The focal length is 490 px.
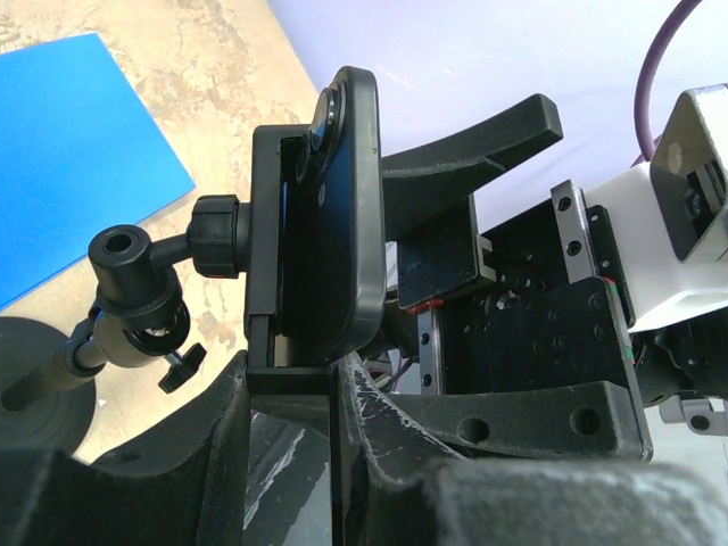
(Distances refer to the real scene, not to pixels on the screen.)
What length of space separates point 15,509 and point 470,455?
0.148 metres

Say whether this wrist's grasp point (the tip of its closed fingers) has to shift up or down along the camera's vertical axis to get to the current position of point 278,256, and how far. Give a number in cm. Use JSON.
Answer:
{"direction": "up", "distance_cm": 3.1}

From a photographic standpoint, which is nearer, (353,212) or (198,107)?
(353,212)

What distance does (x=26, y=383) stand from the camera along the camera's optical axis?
0.897 feet

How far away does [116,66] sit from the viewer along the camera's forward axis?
441 mm

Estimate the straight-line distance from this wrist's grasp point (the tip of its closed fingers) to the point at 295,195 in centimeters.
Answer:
5.0

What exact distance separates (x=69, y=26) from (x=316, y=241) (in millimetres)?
447

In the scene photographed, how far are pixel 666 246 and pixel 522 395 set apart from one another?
72mm

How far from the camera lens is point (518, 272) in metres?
0.215

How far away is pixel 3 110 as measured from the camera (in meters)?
0.353

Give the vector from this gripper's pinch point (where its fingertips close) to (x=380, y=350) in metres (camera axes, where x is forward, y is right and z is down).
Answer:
(0.415, 0.036, 0.063)

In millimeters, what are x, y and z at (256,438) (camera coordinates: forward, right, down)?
(461, -104, 159)

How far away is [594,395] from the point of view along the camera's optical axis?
147mm

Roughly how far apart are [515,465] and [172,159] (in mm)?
489

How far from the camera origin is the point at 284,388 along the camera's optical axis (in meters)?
0.130

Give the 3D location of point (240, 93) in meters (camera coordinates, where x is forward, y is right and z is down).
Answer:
(0.591, -0.152, -0.220)

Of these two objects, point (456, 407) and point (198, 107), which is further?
point (198, 107)

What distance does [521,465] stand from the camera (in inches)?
1.35

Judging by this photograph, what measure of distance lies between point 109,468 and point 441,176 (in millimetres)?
177

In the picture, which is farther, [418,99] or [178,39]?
[418,99]

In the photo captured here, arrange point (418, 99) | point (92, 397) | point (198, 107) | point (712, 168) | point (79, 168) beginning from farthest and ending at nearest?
point (418, 99) → point (198, 107) → point (79, 168) → point (92, 397) → point (712, 168)

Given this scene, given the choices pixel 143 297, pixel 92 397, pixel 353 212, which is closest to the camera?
pixel 353 212

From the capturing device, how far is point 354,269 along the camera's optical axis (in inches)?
4.23

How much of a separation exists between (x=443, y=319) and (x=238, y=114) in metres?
0.441

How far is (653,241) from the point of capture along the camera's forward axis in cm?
17.5

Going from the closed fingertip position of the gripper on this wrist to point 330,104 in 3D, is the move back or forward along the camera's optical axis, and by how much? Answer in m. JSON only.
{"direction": "back", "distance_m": 0.021}

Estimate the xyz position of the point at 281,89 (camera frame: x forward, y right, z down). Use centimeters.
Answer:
(66.3, -11.4, -25.1)
